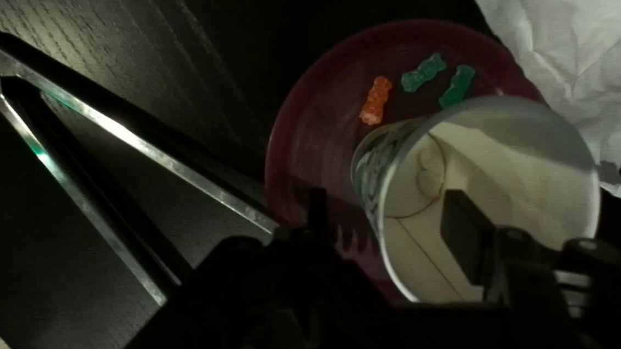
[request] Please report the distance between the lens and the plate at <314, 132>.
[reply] Roughly 25.5 cm.
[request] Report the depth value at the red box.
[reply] I can't find the red box in this picture.
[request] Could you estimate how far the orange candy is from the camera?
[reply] I'd say 24.9 cm.
